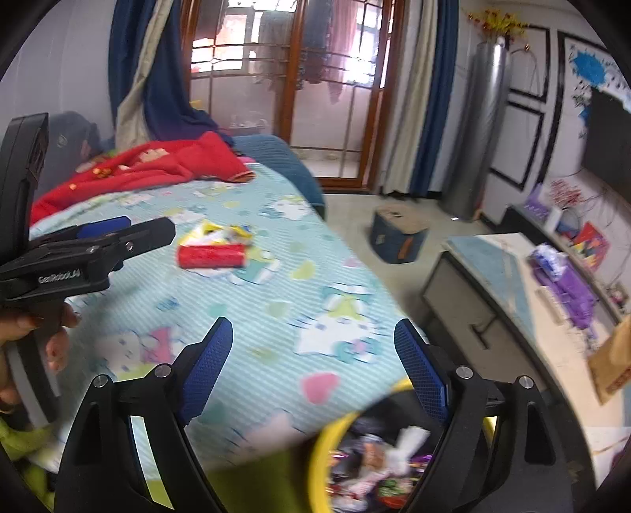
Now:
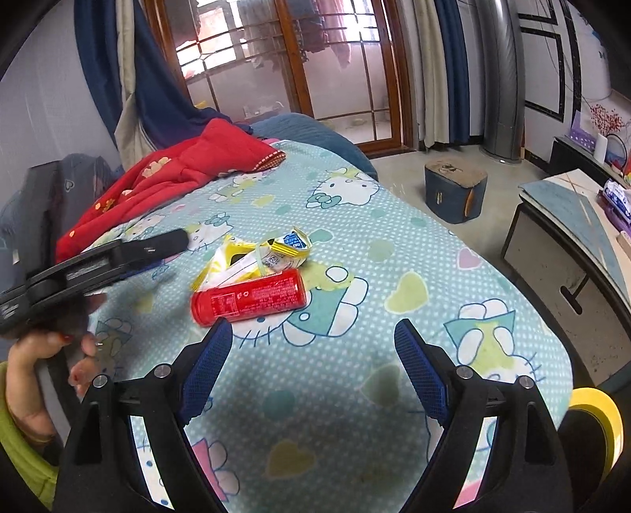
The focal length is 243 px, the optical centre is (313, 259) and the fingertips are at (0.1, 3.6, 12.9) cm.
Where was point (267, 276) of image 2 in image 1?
[226, 244]
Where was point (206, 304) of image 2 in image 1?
[187, 254]
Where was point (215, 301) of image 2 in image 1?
[194, 251]
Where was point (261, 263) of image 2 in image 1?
[224, 238]
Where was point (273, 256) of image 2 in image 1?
[232, 234]
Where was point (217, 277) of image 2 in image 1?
[195, 241]
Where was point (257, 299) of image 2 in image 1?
[218, 255]
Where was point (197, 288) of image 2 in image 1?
[182, 243]
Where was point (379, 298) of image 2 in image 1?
[286, 270]
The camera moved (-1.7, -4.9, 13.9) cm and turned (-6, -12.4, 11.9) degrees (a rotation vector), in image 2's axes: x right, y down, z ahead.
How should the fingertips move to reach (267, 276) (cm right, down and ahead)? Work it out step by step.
Same point in image 1: (226, 244)
Lens distortion: small
Corrected for the turn = (226, 244) rotated by (6, 12.4, -11.9) degrees = (277, 232)
Shift in y = 232 − 276 = -44 px
Pixels from centre = 232 − 259 = -27 px
Depth = (focal length × move down − pixels from centre × move ahead) ÷ shift = (243 × (-4.9) − (-27) × 13.9) ÷ (-44) = (-1190.7 − (-375.3)) ÷ (-44) = -815.4 ÷ (-44) = 18.5 cm
Right of the camera = (x − centre x) × depth ÷ focal length = (267 − 313) × 18.5 ÷ 243 = -3.5 cm
Down from the camera = (y − centre y) × depth ÷ focal length = (276 − 259) × 18.5 ÷ 243 = 1.3 cm
From the fingertips = (right, down, depth) − fingertips = (-3.5, 1.3, 18.5) − (0.1, 3.6, 12.9) = (-3.6, -2.3, 5.6) cm
Would closing now pinch that exact spot? no
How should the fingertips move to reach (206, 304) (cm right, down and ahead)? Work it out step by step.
Same point in image 1: (187, 254)
Lens distortion: large, but it has little effect on this depth
Corrected for the turn = (187, 254) rotated by (6, 12.4, -11.9) degrees = (246, 249)
Shift in y = 249 − 304 = -55 px
Pixels from centre = 249 − 259 = -10 px
Depth = (focal length × move down − pixels from centre × move ahead) ÷ shift = (243 × (-4.9) − (-10) × 13.9) ÷ (-55) = (-1190.7 − (-139)) ÷ (-55) = -1051.7 ÷ (-55) = 19.1 cm
Right of the camera ≈ -9.2 cm
Down from the camera ≈ 3.9 cm
From the fingertips = (right, down, depth) − fingertips = (-9.2, 3.9, 19.1) − (0.1, 3.6, 12.9) = (-9.3, 0.3, 6.2) cm
Would closing now pinch that exact spot? no
